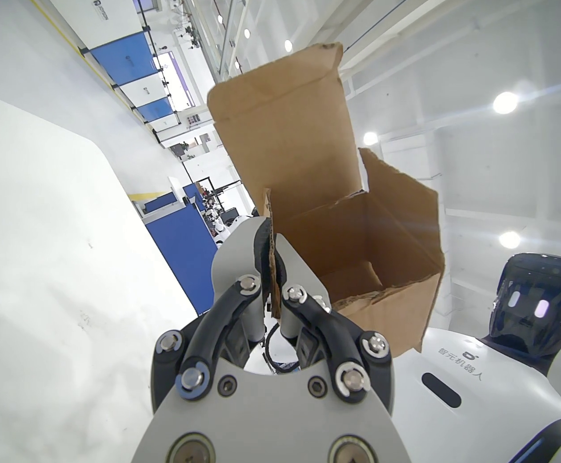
Seen from the camera, of point [226, 167] and point [453, 218] the further one is point [226, 167].
The camera depth at point [414, 45] is 11.2ft.
The distance between the camera and point [432, 103] comes out to 11.9ft.
Point [58, 28] lies at roughly 7.2ft from the camera.
The camera is separated from point [409, 72] by 12.0ft.
